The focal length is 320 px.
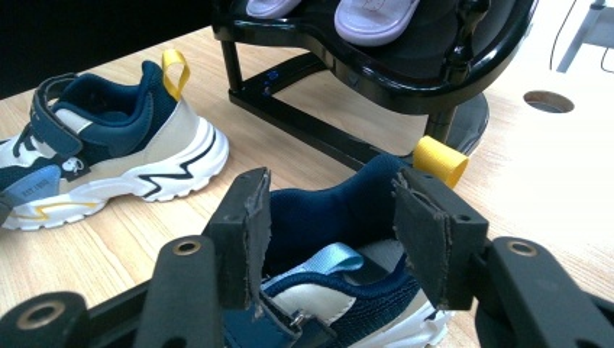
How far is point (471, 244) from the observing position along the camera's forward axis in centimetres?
7.2

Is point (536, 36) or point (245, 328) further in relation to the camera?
point (536, 36)

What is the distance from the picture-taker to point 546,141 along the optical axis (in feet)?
1.009

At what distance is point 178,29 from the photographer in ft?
1.898

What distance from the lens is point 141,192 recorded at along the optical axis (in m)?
0.263

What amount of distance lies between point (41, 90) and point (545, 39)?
6.871ft

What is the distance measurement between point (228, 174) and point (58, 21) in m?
0.408

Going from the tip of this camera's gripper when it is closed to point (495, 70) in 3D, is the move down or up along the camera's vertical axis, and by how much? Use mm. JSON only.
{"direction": "up", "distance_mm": 72}

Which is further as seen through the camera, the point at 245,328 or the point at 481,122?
the point at 481,122

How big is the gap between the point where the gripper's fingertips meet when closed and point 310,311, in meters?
0.043

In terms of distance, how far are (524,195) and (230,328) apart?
0.873ft

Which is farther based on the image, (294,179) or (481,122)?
(481,122)

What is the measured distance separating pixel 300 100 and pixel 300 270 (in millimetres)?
253

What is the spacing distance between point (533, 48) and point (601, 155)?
6.123 feet

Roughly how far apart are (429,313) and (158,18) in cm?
61.1

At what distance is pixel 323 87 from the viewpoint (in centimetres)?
39.9

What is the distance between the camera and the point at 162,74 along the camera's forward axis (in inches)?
9.26

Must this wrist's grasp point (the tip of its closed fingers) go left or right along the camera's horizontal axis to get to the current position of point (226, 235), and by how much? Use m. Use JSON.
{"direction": "left", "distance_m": 0.027}

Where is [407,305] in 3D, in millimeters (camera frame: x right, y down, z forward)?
(45, 58, 138)

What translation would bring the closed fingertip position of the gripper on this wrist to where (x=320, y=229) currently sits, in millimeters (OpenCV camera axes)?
(-1, 22, 62)

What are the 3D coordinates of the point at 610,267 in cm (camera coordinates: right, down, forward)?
(20.6, 6.3, 21.2)

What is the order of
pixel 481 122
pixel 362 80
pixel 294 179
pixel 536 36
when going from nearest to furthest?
pixel 362 80, pixel 294 179, pixel 481 122, pixel 536 36

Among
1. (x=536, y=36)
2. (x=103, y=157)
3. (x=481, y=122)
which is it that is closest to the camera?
(x=103, y=157)

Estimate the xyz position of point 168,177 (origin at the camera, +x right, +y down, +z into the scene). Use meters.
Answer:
(-0.115, 0.003, 0.263)

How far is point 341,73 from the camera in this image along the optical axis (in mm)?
226

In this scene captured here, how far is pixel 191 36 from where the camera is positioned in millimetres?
547

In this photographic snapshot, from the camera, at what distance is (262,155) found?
1.022 feet
